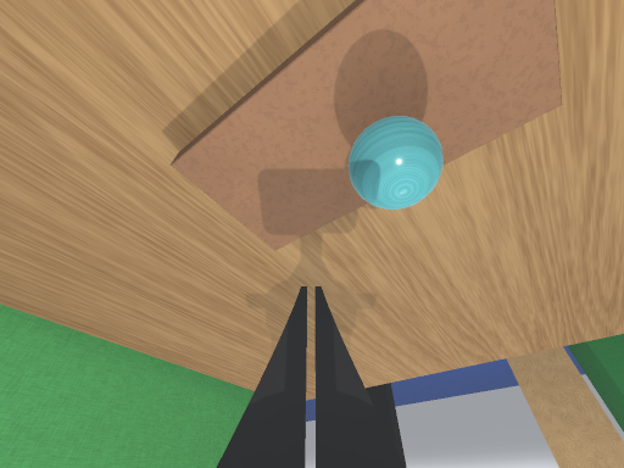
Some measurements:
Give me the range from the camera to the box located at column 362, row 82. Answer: I'd estimate 16.8 centimetres.
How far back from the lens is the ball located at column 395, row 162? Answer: It's about 14.9 centimetres away.
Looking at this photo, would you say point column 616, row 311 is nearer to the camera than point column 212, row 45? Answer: No.
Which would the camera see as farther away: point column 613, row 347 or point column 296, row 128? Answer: Point column 613, row 347, I'd say.
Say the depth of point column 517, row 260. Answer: I'd estimate 32.1 centimetres.
